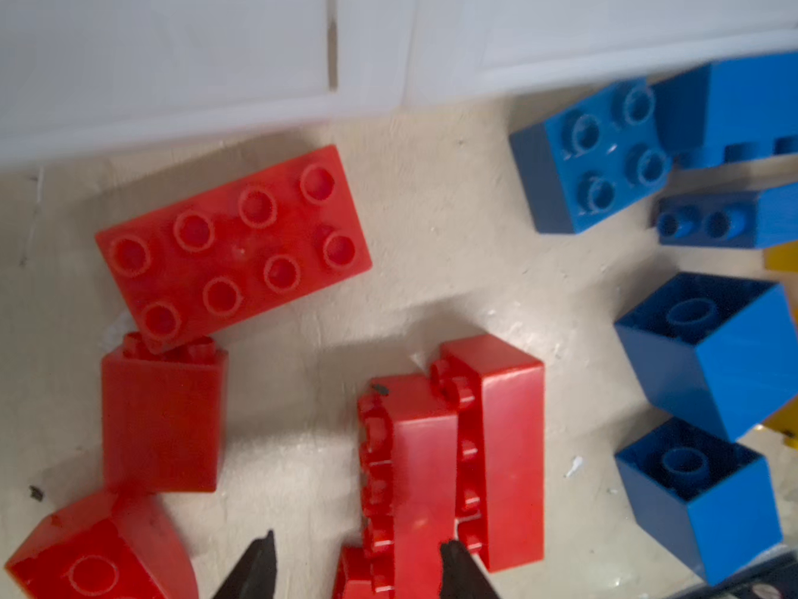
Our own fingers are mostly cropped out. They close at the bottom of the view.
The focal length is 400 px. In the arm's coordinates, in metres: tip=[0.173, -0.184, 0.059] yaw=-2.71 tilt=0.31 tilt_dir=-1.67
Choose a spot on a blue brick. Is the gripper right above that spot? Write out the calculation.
Blue brick: at (710, 341)
Where the gripper would land: (333, 460)
Offset right in the picture ~ 0.110 m
Offset up in the picture ~ 0.044 m
Picture right, in the arm's axes = (cos(yaw), sin(yaw)) = (cos(-2.71), sin(-2.71)) = (-0.908, -0.418)
Picture up, in the arm's axes = (-sin(yaw), cos(yaw)) = (0.418, -0.908)
Move = offset right * picture right + offset up * picture up = 0.110 * (-0.908, -0.418) + 0.044 * (0.418, -0.908) = (-0.081, -0.086) m
Target = tip + move = (0.173, -0.184) + (-0.081, -0.086) = (0.092, -0.270) m
Distance to move = sqrt((-0.081)**2 + (-0.086)**2) = 0.118 m
Lined up (within 0.02 m)? 0.118 >= 0.02, so no
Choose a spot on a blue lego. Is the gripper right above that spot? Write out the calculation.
Blue lego: at (591, 160)
Where the gripper would land: (333, 460)
Offset right in the picture ~ 0.073 m
Offset up in the picture ~ 0.092 m
Picture right, in the arm's axes = (cos(yaw), sin(yaw)) = (cos(-2.71), sin(-2.71)) = (-0.908, -0.418)
Picture up, in the arm's axes = (-sin(yaw), cos(yaw)) = (0.418, -0.908)
Move = offset right * picture right + offset up * picture up = 0.073 * (-0.908, -0.418) + 0.092 * (0.418, -0.908) = (-0.028, -0.114) m
Target = tip + move = (0.173, -0.184) + (-0.028, -0.114) = (0.145, -0.298) m
Distance to move = sqrt((-0.028)**2 + (-0.114)**2) = 0.117 m
Lined up (within 0.02 m)? 0.117 >= 0.02, so no
